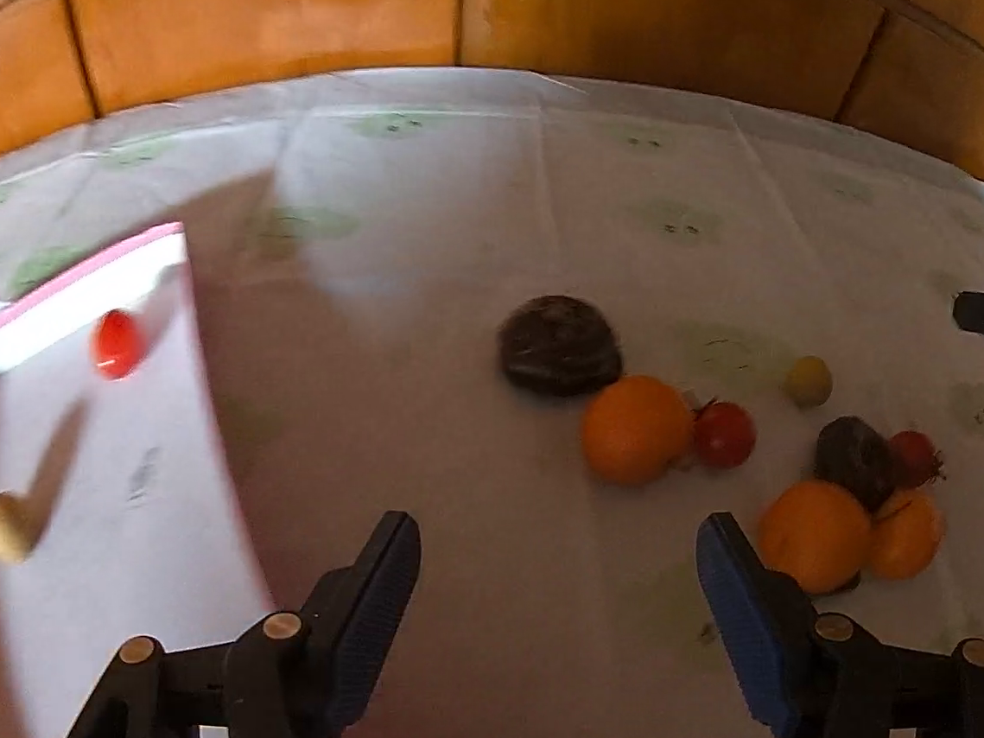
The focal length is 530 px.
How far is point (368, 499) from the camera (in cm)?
17.4
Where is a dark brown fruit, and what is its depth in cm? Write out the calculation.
Position in the image: (560, 347)
Edge pixels: (498, 346), (618, 346)
Span in the image = 618 - 498 = 120 px
True span ~ 4.7 cm
Distance = focal length * true span / span in the image = 530 * 4.7 / 120 = 20.8 cm
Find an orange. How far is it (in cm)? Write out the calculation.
Position in the image: (637, 425)
Edge pixels: (591, 468), (677, 391)
Span in the image = sqrt((677 - 591)**2 + (468 - 391)**2) = 115 px
True span ~ 4.0 cm
Distance = focal length * true span / span in the image = 530 * 4.0 / 115 = 18.4 cm
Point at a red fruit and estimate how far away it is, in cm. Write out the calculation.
Position in the image: (723, 433)
Edge pixels: (724, 402), (724, 467)
Span in the image = 467 - 402 = 65 px
True span ~ 2.5 cm
Distance = focal length * true span / span in the image = 530 * 2.5 / 65 = 20.4 cm
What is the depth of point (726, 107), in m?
0.40
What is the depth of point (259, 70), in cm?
34.8
